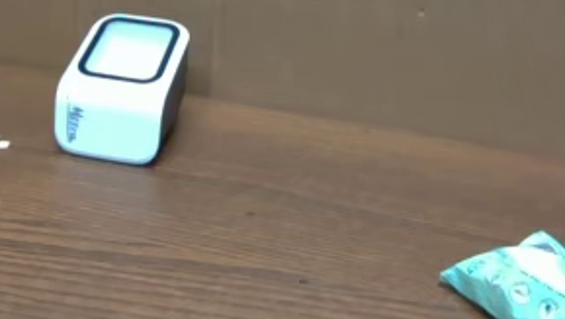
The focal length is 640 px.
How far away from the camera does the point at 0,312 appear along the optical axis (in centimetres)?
35.0

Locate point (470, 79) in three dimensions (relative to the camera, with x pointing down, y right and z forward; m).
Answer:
(-0.076, 0.176, 0.611)

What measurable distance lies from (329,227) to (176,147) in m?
0.16

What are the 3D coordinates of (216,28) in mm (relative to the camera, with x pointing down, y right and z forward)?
(-133, -68, 634)

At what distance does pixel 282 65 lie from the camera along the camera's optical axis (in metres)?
0.64

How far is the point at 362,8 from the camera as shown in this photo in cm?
60.1

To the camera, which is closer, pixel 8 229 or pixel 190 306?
pixel 190 306

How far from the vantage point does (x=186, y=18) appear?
2.085 feet

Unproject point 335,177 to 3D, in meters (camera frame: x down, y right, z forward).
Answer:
(0.014, 0.043, 0.535)

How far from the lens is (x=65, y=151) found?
51.9 centimetres

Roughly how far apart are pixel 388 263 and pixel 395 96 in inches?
9.34

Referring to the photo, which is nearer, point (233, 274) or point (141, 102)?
point (233, 274)

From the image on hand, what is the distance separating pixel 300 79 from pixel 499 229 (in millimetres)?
247

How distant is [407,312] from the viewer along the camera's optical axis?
39.8 centimetres

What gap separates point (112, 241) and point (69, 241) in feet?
0.09

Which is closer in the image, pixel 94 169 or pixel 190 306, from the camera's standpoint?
pixel 190 306

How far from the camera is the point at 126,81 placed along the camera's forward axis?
50.3 cm

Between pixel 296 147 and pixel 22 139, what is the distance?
0.787 ft

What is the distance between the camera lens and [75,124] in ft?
1.66

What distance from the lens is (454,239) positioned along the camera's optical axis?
0.47 m

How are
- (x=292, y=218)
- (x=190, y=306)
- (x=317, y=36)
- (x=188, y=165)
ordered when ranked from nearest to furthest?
(x=190, y=306)
(x=292, y=218)
(x=188, y=165)
(x=317, y=36)

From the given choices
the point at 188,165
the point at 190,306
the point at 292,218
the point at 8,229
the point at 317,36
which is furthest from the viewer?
the point at 317,36

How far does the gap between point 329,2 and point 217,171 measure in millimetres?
204
